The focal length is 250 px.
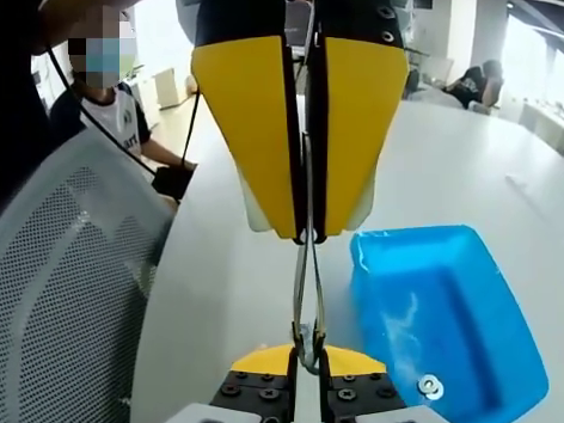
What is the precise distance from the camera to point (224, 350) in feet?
0.563

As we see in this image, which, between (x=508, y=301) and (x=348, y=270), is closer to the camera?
(x=508, y=301)

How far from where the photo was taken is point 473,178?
1.101ft

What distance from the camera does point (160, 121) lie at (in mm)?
3065

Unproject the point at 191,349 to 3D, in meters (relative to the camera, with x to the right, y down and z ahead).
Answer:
(-0.076, 0.108, 0.172)

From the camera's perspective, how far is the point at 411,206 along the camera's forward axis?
0.940 ft

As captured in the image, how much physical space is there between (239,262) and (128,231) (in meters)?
0.133

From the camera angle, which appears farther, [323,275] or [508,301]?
[323,275]

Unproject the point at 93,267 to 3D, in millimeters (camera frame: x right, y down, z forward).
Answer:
(-185, 48, 191)

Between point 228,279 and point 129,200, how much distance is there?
0.150 meters

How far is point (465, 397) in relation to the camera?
11.1 centimetres

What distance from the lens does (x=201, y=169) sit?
1.278ft

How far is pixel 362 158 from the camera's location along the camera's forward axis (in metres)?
0.052

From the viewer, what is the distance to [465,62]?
7.962 ft

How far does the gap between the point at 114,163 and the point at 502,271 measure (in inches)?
17.90

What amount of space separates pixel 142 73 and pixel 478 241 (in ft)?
14.500

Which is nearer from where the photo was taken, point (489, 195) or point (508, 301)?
point (508, 301)
